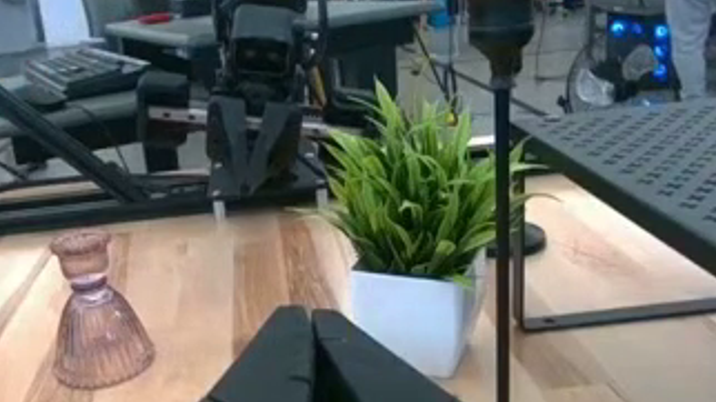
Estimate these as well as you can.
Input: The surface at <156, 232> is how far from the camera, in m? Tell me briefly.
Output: Relative to the camera, the surface at <156, 232> sits at a depth of 0.673 m.
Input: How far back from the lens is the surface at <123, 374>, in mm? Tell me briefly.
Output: The estimated depth of the surface at <123, 374> from the camera is 433 mm.
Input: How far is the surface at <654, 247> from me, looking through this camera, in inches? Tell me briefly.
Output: The surface at <654, 247> lies at roughly 23.1 in from the camera.
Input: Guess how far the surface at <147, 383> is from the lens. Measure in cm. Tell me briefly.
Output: The surface at <147, 383> is at a depth of 42.8 cm.
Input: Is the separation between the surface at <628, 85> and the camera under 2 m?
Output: No.
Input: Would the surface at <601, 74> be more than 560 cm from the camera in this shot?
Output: No.
